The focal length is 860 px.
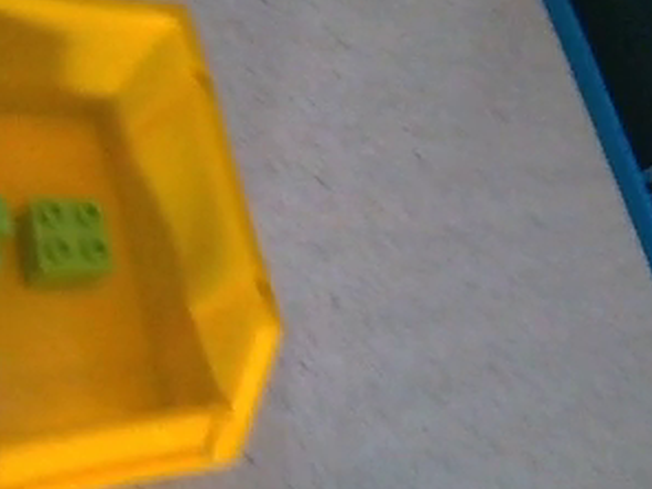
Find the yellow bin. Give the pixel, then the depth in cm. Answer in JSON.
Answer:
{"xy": [109, 443], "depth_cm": 29.2}

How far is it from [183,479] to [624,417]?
1.075ft

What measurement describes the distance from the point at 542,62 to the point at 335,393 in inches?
14.44

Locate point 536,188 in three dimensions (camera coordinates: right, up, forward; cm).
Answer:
(14.1, 3.7, 60.4)

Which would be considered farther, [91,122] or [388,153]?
[388,153]

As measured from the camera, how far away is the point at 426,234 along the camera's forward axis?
0.512 m

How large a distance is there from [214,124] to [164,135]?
0.030 meters

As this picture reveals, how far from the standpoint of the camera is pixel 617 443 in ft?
1.803

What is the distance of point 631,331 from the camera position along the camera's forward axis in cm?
60.8

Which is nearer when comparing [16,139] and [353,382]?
[16,139]

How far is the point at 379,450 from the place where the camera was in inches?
16.72

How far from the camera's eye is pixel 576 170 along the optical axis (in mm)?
646

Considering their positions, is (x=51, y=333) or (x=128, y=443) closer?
(x=128, y=443)

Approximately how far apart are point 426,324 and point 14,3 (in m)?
0.279

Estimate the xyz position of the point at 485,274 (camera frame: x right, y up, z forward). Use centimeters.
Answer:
(9.5, -1.9, 53.3)

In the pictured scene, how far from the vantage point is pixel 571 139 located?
0.659 meters

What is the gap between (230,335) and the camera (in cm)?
32.3

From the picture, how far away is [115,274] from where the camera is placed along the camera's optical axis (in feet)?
1.199
